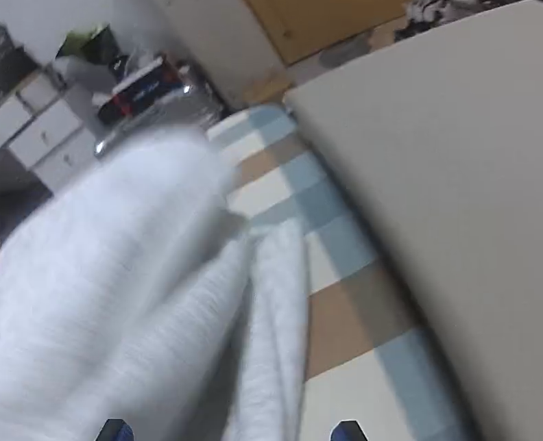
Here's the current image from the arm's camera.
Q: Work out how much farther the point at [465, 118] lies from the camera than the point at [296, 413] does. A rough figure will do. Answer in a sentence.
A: The point at [465, 118] sits 2 in further back.
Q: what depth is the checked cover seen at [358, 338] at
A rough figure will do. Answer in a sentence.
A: That's 9 in.
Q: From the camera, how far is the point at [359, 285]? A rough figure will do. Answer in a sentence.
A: I'd say 10 in.
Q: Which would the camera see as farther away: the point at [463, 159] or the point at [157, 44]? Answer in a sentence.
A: That's the point at [157, 44].
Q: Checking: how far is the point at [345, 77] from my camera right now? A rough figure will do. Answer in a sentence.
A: I'd estimate 15 in.
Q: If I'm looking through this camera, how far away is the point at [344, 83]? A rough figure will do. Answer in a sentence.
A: It's roughly 15 in from the lens.
